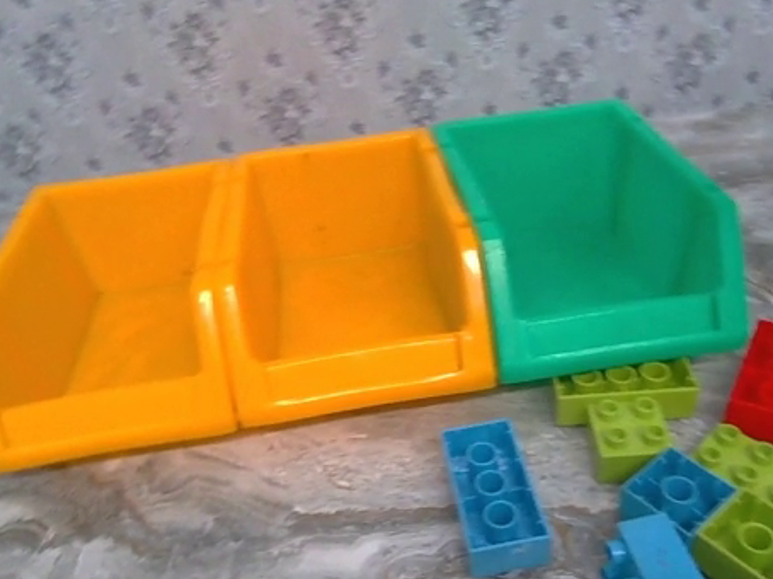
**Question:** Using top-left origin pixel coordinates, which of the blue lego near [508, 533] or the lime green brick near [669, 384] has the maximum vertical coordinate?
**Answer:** the blue lego

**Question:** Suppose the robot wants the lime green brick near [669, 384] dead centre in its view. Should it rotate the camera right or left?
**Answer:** right

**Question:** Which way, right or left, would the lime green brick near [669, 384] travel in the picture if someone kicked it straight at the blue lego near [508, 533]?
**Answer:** left

